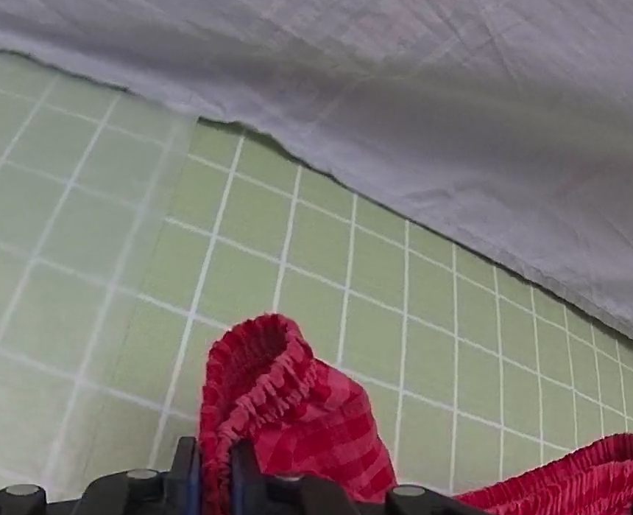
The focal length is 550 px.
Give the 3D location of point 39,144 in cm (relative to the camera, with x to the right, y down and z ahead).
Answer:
(-14.3, -6.3, 25.9)

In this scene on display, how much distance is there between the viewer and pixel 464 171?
0.331m

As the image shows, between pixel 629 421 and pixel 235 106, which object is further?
pixel 629 421

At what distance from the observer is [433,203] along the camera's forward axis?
0.354 meters

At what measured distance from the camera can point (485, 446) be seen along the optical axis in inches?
12.07

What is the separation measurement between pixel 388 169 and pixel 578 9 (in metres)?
0.156

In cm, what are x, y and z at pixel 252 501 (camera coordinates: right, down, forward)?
(-1.1, 4.7, 9.8)

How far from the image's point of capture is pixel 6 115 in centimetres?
25.7

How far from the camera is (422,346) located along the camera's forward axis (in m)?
0.319

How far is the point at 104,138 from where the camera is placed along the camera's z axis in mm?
280

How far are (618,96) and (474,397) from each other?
19.8cm

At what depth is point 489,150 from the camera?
12.38 inches

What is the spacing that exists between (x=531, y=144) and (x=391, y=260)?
11.4 cm

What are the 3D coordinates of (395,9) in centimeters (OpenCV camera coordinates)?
(4.5, -12.8, 26.1)

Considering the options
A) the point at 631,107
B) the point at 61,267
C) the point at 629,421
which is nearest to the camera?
the point at 61,267

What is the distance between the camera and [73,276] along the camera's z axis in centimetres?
23.3

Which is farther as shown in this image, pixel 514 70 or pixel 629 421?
pixel 629 421

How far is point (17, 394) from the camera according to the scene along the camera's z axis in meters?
0.195

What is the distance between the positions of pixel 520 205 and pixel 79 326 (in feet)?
0.913

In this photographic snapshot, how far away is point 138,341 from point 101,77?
163 mm

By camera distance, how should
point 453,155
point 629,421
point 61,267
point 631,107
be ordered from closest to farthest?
1. point 61,267
2. point 631,107
3. point 453,155
4. point 629,421

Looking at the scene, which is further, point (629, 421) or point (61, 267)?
point (629, 421)

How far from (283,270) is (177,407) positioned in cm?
9.8
